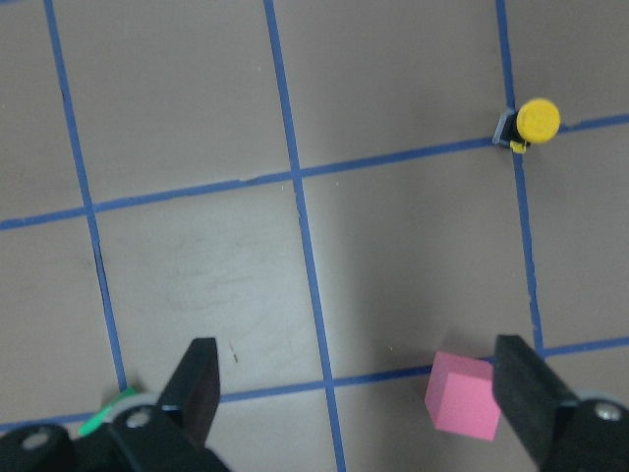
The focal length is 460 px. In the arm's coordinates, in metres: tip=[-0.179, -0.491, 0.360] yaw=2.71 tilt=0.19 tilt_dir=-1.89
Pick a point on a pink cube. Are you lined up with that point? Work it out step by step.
Pink cube: pixel (462, 405)
Where the gripper would land: (347, 264)
Error right in the image: about 0.113 m
Error up in the image: about -0.137 m
Image right, in the arm's axes = (cos(yaw), sin(yaw)) = (cos(2.71), sin(2.71)) = (-0.908, 0.418)
Image up, in the arm's axes = (-sin(yaw), cos(yaw)) = (-0.418, -0.908)
Move = error right * image right + error up * image up = 0.113 * (-0.908, 0.418) + (-0.137) * (-0.418, -0.908) = (-0.045, 0.172) m
Target = tip + move = (-0.179, -0.491) + (-0.045, 0.172) = (-0.224, -0.319) m
Distance to move = sqrt((-0.045)^2 + 0.172^2) = 0.178 m
Lined up (within 0.02 m)? 0.178 >= 0.02, so no
